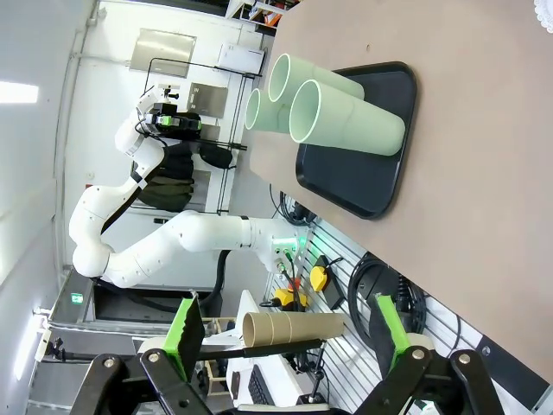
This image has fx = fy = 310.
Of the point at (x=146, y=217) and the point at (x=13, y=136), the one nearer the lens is the point at (x=13, y=136).
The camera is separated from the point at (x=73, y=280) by 14 feet.
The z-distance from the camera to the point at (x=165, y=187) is 13 feet.
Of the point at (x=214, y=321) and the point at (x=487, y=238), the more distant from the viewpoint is the point at (x=214, y=321).
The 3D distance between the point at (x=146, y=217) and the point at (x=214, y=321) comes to 6 feet.
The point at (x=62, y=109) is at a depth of 11 feet.
